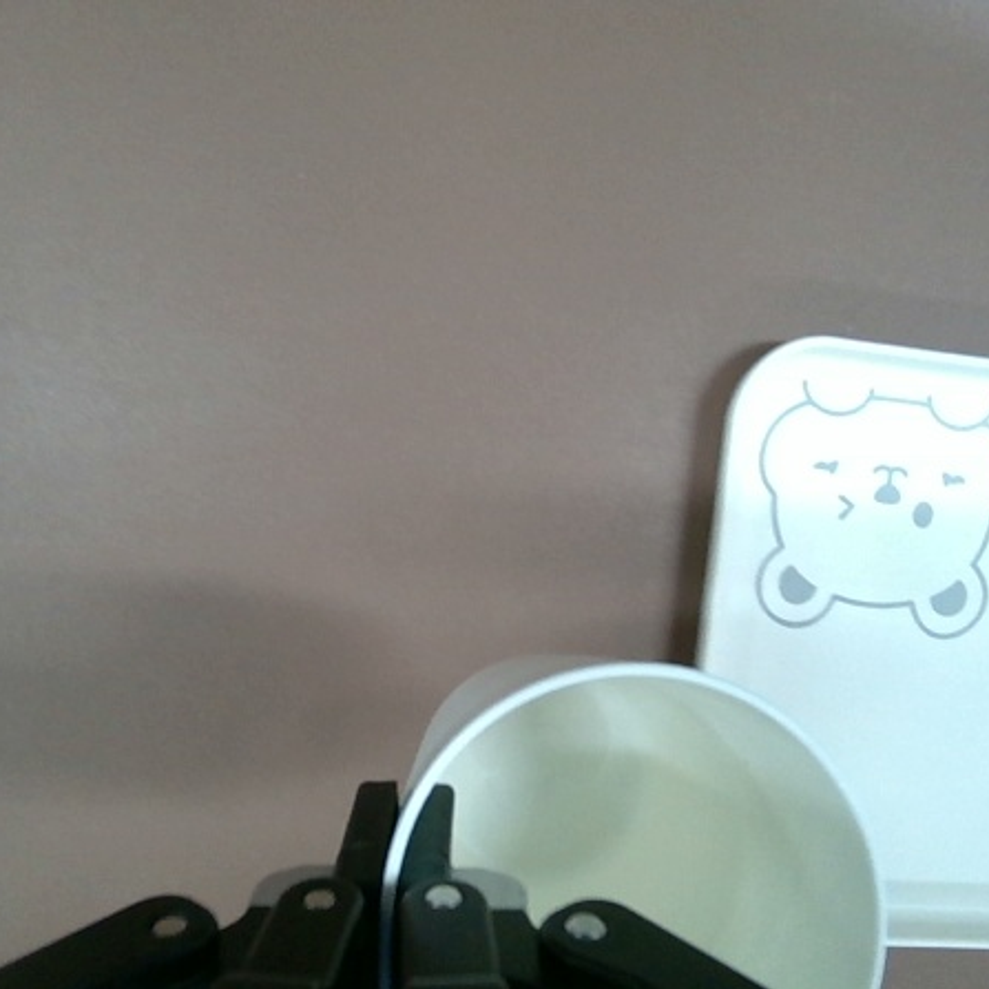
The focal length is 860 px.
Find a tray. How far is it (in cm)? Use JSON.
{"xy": [932, 580], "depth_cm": 32.0}
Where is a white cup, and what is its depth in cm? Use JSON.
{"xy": [649, 786], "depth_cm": 19.9}
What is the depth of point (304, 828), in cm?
30.3
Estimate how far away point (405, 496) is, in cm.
29.7
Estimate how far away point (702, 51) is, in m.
0.30
